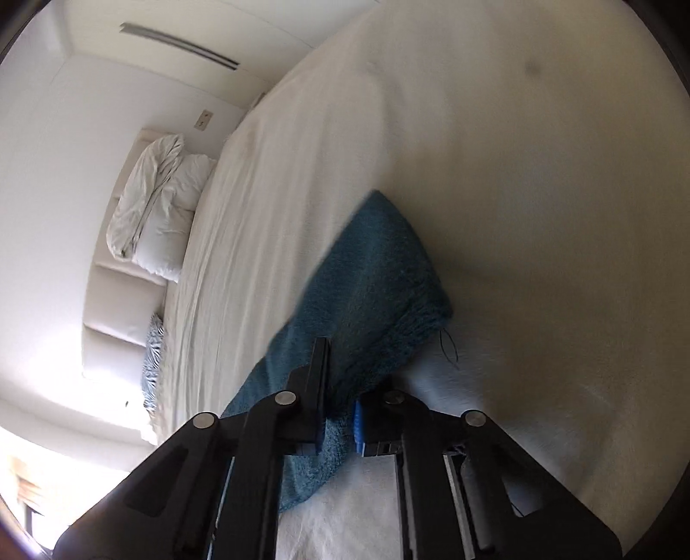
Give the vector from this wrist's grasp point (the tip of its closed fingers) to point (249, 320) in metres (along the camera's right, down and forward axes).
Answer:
(-0.087, 0.006, 0.123)

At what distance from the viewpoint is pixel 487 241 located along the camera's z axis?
0.104m

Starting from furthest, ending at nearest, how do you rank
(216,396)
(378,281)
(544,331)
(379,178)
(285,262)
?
(216,396)
(285,262)
(379,178)
(378,281)
(544,331)

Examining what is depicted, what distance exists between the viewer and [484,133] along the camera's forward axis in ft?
0.375

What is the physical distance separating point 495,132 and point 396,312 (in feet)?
0.366

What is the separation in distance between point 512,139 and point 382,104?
12.4 cm

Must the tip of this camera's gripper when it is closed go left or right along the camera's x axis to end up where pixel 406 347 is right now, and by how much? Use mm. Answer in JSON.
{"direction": "right", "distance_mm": 27}

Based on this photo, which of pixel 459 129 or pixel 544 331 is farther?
pixel 459 129

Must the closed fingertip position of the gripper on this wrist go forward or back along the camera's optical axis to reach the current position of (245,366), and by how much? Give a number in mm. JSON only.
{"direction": "forward", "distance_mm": 110}

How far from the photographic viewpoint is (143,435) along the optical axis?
64.85 inches

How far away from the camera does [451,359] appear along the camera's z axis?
0.104 meters

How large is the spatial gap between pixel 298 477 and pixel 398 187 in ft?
0.646

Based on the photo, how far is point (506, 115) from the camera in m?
0.104

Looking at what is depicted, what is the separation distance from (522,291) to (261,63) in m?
1.717

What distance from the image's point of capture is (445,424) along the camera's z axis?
0.225 feet

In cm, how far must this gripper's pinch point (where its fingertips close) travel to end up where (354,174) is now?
12.9

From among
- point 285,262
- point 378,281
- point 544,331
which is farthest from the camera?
point 285,262

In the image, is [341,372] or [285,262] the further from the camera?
[285,262]

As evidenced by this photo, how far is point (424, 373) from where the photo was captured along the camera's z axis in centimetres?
11.2

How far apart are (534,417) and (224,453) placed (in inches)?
4.23

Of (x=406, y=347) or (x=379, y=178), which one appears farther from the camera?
(x=379, y=178)

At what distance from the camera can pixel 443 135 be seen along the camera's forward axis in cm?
13.6

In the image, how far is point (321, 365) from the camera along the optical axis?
96mm

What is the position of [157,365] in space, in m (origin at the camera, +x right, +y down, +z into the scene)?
(-1.098, 0.534, 1.296)

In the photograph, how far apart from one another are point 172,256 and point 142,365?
3.738ft

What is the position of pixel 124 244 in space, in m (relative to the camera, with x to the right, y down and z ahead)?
(-0.888, -0.141, 0.847)

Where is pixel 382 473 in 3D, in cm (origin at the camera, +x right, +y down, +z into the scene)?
(2.4, 10.0, 10.8)
